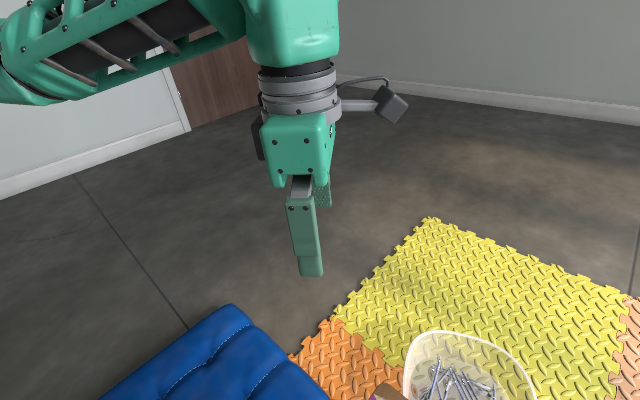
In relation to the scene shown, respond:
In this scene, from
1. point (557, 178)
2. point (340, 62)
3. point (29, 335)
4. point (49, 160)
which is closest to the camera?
point (29, 335)

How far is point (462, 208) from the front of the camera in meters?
1.21

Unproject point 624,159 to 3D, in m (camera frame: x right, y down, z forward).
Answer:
(1.427, -0.190, 1.396)

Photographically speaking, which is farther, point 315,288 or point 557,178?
point 557,178

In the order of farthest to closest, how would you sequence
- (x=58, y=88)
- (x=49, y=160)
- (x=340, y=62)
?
(x=340, y=62)
(x=49, y=160)
(x=58, y=88)

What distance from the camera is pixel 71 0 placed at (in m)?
0.23

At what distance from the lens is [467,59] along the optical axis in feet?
6.89

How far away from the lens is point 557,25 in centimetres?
170.1

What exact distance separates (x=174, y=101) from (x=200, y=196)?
1.04 metres

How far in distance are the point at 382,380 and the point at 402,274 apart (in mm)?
332

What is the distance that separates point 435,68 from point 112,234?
7.689ft

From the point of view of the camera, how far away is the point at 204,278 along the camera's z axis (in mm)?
1035

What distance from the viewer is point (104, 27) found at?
0.21 m

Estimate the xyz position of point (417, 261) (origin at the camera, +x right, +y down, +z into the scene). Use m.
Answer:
(0.326, 0.206, 0.996)

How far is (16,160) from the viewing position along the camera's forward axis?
1.66 metres

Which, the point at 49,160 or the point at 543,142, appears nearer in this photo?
the point at 543,142

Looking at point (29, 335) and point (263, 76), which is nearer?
point (263, 76)

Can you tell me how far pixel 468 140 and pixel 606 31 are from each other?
87.8cm

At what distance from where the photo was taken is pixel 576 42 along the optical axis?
5.512 ft

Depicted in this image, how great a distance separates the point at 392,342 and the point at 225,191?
3.501 ft

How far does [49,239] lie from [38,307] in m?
0.44

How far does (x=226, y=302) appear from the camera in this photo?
0.94 m

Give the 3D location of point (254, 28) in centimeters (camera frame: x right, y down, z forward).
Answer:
(-4.7, -12.2, 21.3)
